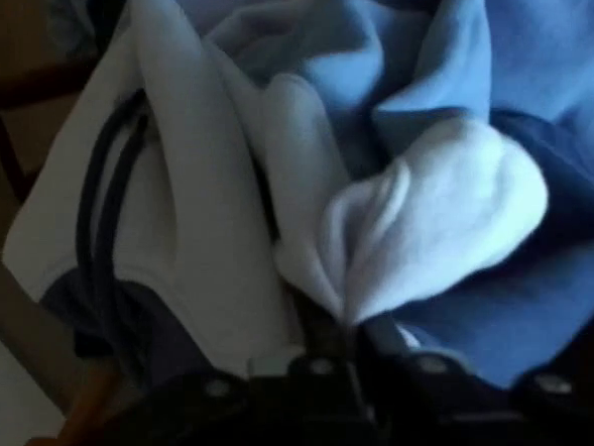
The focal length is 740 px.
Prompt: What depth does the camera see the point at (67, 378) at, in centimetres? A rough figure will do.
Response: 145 centimetres

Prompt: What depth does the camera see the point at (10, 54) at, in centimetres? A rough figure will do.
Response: 134 centimetres

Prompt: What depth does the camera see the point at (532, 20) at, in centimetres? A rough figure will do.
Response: 37 centimetres

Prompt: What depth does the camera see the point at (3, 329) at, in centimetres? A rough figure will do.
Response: 147 centimetres

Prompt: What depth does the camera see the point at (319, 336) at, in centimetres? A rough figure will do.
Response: 14 centimetres

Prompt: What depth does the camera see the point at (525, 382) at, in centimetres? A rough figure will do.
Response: 13 centimetres

